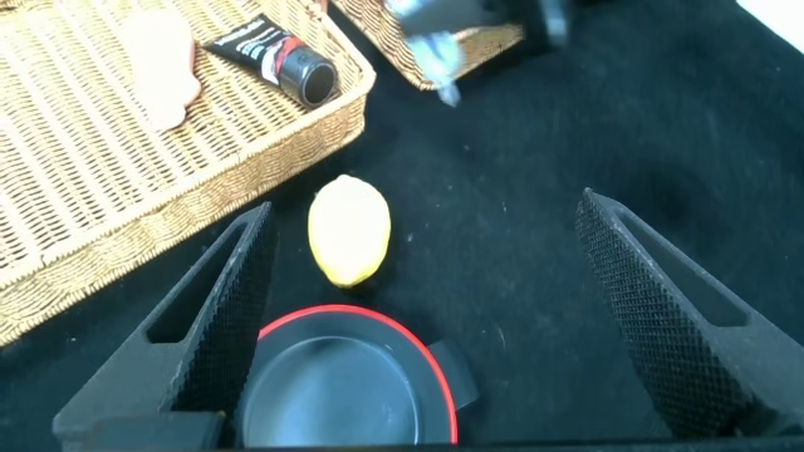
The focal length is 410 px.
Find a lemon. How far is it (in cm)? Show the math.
Location: (349, 231)
Edges: (322, 188), (376, 270)
Size in the image = sqrt((376 - 322)**2 + (270 - 188)**2) = 98 px
Physical size ~ 7.5 cm
Distance from the camera = focal length * physical size / size in the image = 410 * 7.5 / 98 = 31.4 cm
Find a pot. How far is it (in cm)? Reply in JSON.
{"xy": [339, 389], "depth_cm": 29.9}
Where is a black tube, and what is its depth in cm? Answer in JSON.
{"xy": [279, 57], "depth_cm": 35.6}
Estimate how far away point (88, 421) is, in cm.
6.0
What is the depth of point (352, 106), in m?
0.35
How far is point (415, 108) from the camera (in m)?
0.42
